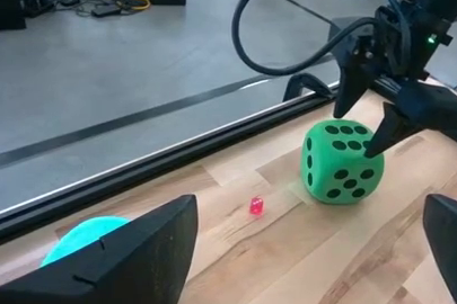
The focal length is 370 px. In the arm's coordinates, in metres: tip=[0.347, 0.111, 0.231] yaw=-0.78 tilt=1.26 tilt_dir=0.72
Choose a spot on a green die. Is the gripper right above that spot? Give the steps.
Green die: at (341, 175)
Going straight down, the gripper lands: below the image
Gap right in the image ≈ 0.099 m
Gap up in the image ≈ 0.236 m
Image right, in the arm's axes = (cos(yaw), sin(yaw)) = (cos(-0.78), sin(-0.78)) = (0.711, -0.703)
Image up, in the arm's axes = (-sin(yaw), cos(yaw)) = (0.703, 0.711)
Move = gap right · image right + gap up · image up = 0.099 · (0.711, -0.703) + 0.236 · (0.703, 0.711) = (0.236, 0.098) m
Goal = tip + move = (0.347, 0.111) + (0.236, 0.098) = (0.583, 0.209) m
Length of the move = √(0.236² + 0.098²) = 0.256 m
Lined up (within 0.02 m)? 0.256 ≥ 0.02, so no
